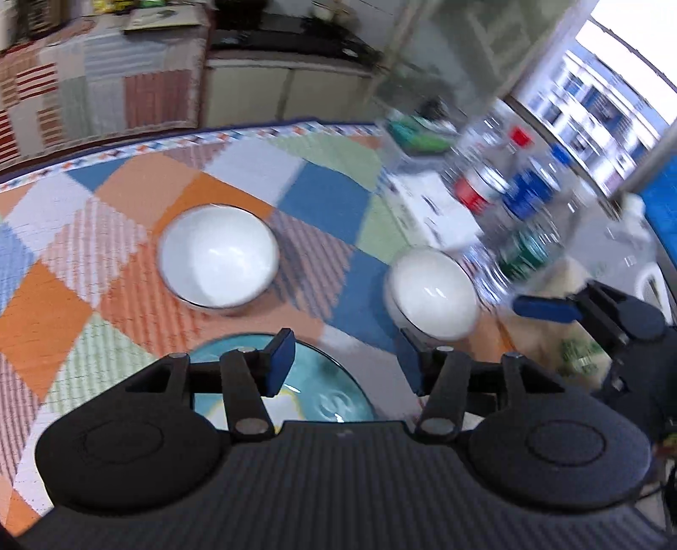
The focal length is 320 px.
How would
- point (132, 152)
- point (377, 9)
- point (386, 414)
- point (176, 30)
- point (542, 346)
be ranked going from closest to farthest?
1. point (386, 414)
2. point (542, 346)
3. point (132, 152)
4. point (176, 30)
5. point (377, 9)

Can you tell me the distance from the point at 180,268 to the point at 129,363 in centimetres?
11.3

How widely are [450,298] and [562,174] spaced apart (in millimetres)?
222

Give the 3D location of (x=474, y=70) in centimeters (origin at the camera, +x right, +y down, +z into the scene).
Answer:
(38.4, -56.1, 74.1)

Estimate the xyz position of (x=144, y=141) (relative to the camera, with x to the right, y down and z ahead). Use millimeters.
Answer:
(-316, -194, 406)

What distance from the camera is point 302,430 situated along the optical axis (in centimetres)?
6.0

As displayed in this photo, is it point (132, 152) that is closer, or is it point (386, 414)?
point (386, 414)

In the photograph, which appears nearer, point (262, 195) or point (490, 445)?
point (490, 445)

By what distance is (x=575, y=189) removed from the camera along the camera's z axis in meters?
0.294

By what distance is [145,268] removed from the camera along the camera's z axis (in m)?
0.307

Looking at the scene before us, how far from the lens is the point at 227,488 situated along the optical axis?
43 mm

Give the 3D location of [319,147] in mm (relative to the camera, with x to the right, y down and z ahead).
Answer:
(-40, -197, 517)

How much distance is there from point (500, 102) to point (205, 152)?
455 mm

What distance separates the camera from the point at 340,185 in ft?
1.568

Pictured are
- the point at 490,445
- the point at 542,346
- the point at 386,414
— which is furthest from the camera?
the point at 542,346

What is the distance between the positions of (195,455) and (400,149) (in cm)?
51.6

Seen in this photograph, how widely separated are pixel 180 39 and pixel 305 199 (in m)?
0.877

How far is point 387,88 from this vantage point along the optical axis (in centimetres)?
106.1

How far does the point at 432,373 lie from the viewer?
0.101m

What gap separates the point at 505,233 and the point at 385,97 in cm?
90.8

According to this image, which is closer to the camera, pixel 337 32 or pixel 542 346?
pixel 542 346

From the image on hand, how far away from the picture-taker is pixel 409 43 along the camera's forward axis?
0.900 m

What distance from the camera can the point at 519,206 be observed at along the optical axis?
0.368 metres
